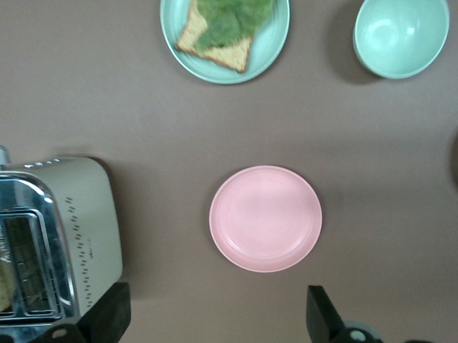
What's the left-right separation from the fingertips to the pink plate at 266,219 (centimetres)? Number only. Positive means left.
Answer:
-6
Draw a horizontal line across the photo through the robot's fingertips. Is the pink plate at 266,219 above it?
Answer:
yes
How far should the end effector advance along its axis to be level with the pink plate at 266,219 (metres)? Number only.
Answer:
0.39
